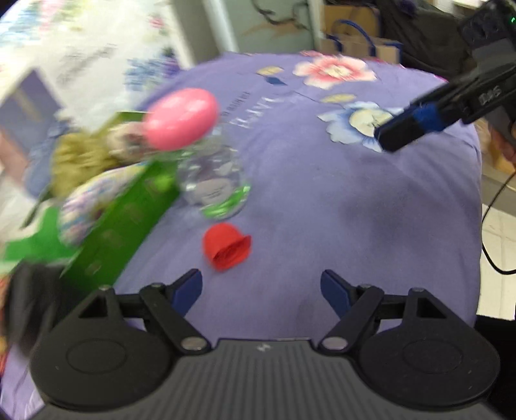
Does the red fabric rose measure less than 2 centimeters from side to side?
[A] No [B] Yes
A
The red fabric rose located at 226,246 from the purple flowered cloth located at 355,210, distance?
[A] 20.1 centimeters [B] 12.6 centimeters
B
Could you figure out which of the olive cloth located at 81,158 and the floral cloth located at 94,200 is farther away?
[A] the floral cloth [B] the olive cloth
B
